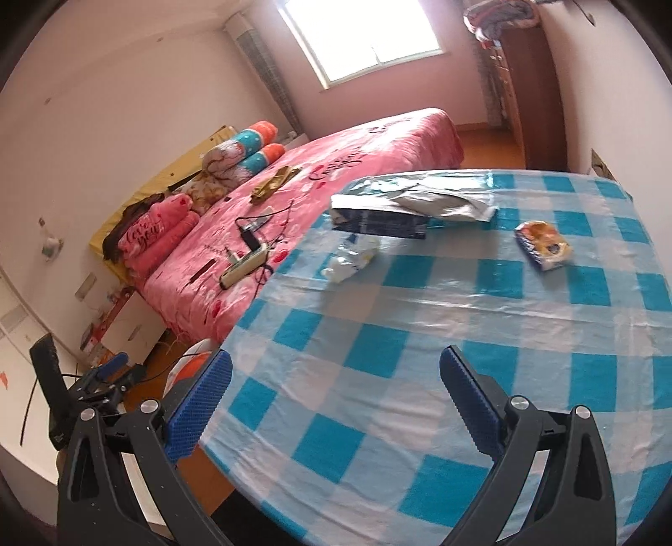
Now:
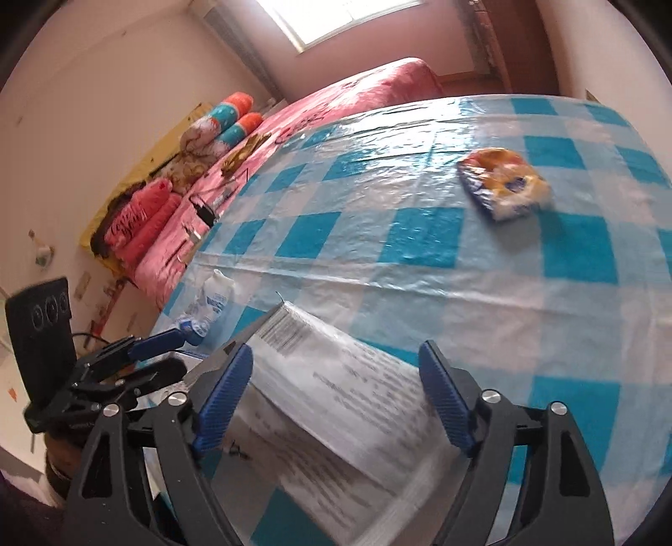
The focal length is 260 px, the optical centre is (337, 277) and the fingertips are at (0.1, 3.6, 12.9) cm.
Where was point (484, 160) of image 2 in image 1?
[533, 230]
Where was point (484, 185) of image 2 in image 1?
[535, 248]
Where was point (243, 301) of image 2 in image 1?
[359, 318]
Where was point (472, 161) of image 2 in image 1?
[525, 230]
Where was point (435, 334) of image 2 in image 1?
[517, 335]
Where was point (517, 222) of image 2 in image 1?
[554, 271]
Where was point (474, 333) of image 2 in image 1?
[538, 334]
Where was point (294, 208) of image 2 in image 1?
[384, 248]
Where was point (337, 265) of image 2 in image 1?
[442, 295]
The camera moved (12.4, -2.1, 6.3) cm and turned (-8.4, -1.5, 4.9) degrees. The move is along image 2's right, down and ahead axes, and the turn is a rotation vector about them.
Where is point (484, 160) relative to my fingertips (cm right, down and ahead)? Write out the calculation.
In image 1: (533, 230)
Lens distortion: too large to triangulate
Depth ≈ 16.8 cm
Right of the camera ≈ 11.8 cm
Down from the camera ≈ -9.4 cm
Offset = (right, down, depth) - fingertips = (11.8, -9.4, 16.8) - (0.1, 3.6, 12.9) = (11.7, -13.0, 3.9) cm
Would closing now pinch that exact spot? no
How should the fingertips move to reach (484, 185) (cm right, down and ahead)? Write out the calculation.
In image 1: (535, 248)
Lens distortion: too large to triangulate
Depth ≈ 15.7 cm
Right of the camera ≈ 10.6 cm
Down from the camera ≈ -6.7 cm
Offset = (right, down, depth) - fingertips = (10.6, -6.7, 15.7) - (0.1, 3.6, 12.9) = (10.5, -10.3, 2.8) cm
Would closing now pinch that exact spot? no
